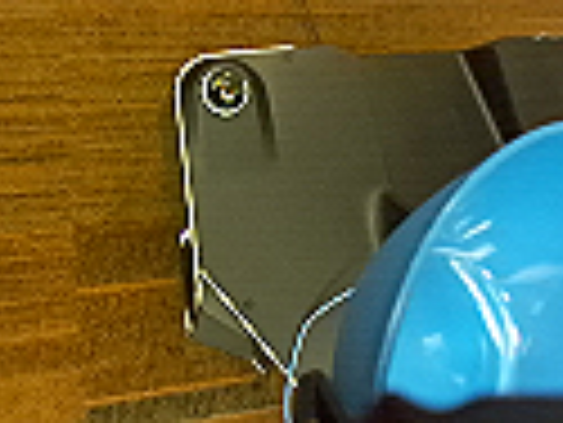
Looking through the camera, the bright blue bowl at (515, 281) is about 17.7cm away.
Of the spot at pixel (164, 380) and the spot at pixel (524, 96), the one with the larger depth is the spot at pixel (164, 380).
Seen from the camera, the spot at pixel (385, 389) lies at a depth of 10.7cm.
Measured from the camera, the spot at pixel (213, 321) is 41.4cm away.
